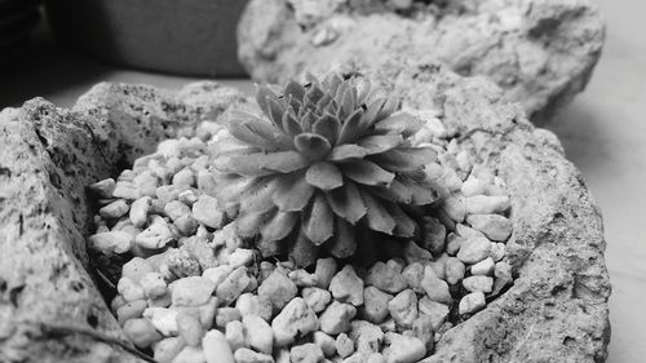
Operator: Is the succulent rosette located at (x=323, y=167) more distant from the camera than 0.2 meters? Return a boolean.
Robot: True
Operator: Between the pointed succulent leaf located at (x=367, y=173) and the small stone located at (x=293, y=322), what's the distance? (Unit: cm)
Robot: 4.5 centimeters.
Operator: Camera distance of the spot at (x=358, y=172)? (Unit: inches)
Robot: 12.6 inches.
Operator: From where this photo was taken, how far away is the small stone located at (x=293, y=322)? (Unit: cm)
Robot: 31.4 centimeters.
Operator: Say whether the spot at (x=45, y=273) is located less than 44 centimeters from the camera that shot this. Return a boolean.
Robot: True
